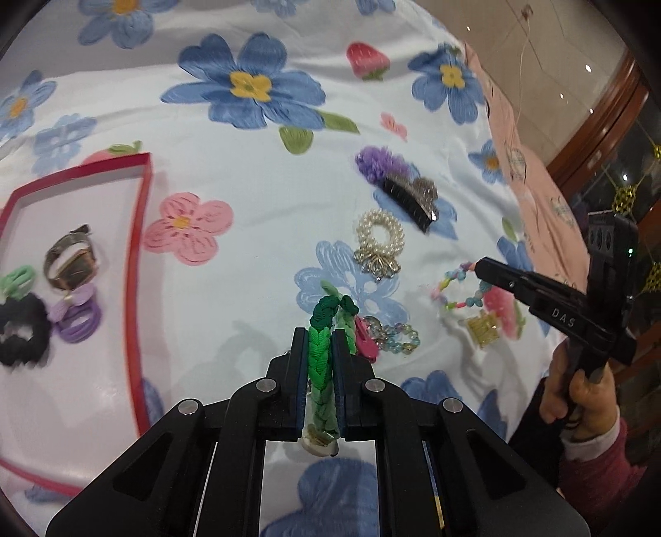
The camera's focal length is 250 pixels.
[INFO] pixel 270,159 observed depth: 0.272 metres
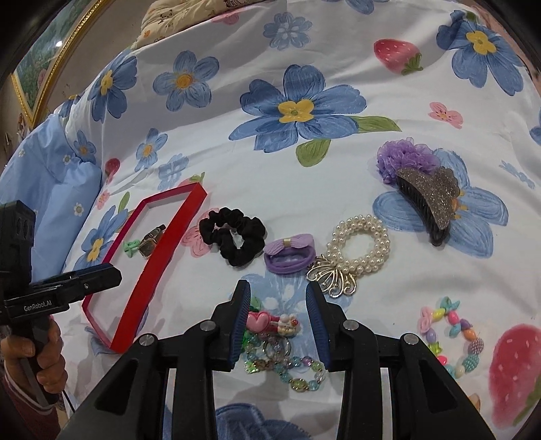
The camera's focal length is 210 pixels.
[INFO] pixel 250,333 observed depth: 0.161 metres
